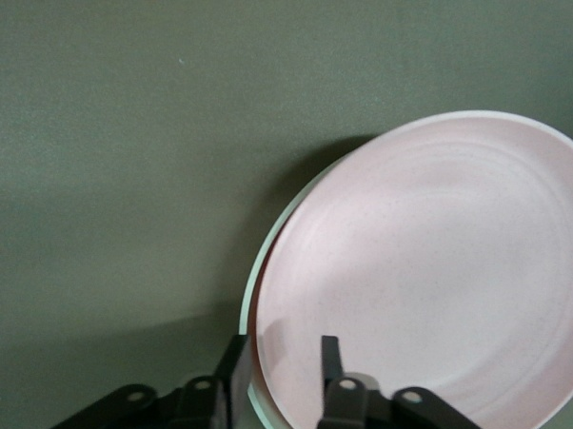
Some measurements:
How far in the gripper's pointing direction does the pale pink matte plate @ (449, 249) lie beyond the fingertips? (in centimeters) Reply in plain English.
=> Looks like 4.6 cm.
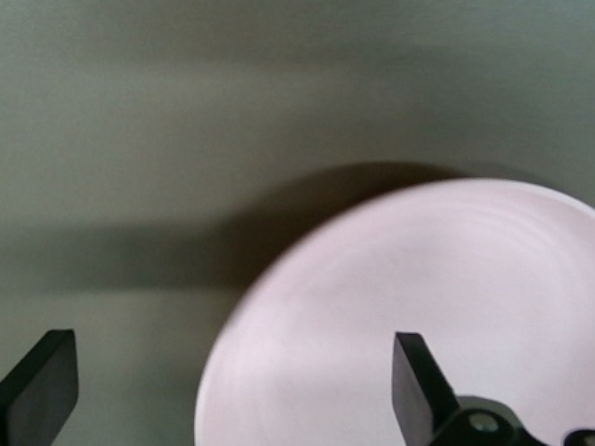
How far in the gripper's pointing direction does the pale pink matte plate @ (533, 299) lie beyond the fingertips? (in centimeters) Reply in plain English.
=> Looks like 7.2 cm.
